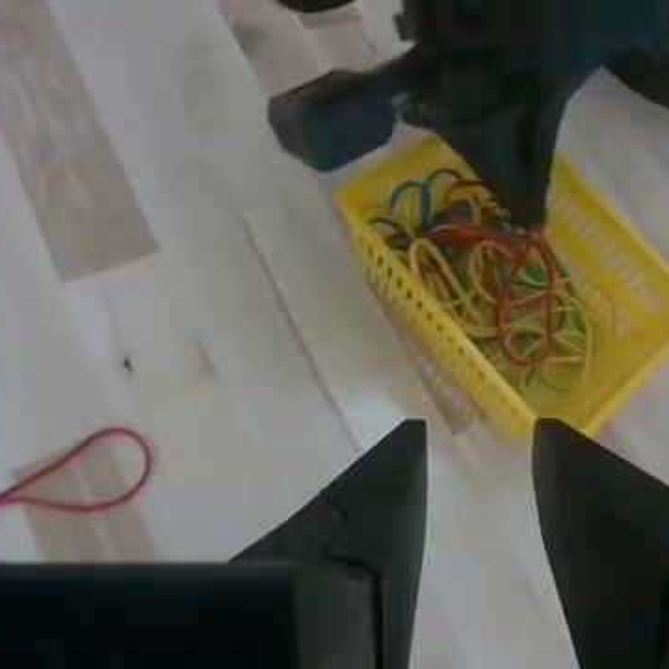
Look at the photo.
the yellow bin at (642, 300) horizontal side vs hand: right
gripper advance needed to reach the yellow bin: 20 cm
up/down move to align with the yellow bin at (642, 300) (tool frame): 3 cm down
